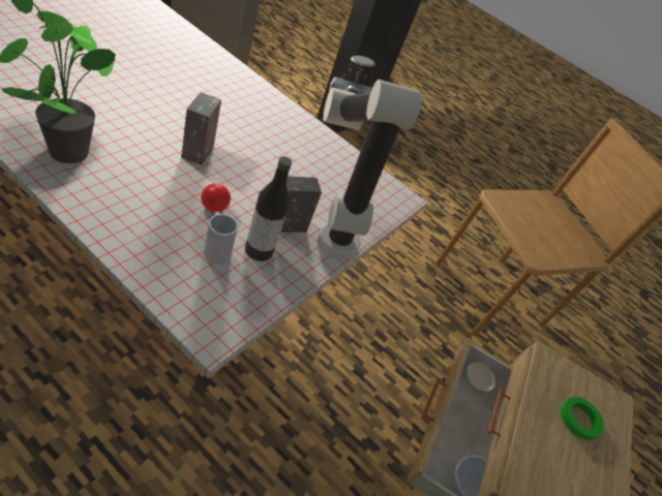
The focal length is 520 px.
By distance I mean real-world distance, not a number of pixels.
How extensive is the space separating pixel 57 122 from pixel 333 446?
1254 mm

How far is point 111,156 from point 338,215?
649mm

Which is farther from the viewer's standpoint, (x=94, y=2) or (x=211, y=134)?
(x=94, y=2)

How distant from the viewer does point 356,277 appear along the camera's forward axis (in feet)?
7.362

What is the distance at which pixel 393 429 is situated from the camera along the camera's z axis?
181.6 cm

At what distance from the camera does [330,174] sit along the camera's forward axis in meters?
1.650

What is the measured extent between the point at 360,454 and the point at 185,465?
22.00 inches

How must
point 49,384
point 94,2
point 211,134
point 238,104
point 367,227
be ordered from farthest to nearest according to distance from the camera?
point 94,2
point 238,104
point 49,384
point 211,134
point 367,227

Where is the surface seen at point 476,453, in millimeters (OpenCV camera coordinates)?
(414, 584, 1482)

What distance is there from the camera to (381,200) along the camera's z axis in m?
1.635

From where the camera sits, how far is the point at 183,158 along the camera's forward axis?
4.907 feet

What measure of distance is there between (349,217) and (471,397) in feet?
2.365

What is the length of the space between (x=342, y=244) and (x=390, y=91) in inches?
17.15

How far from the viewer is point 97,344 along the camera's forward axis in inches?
67.19

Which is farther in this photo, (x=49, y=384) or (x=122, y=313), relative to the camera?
(x=122, y=313)

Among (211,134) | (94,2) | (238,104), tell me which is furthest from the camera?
(94,2)

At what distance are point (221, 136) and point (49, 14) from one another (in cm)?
58.1

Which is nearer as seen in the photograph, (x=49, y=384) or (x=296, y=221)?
(x=296, y=221)

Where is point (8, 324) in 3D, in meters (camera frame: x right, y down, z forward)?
(-1.029, 0.246, 1.663)

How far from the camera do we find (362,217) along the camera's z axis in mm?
1327

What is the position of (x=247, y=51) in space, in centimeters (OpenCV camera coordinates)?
(-44.2, -104.6, 276.3)

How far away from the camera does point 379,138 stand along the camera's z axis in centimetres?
119.1

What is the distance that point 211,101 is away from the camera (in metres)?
1.432
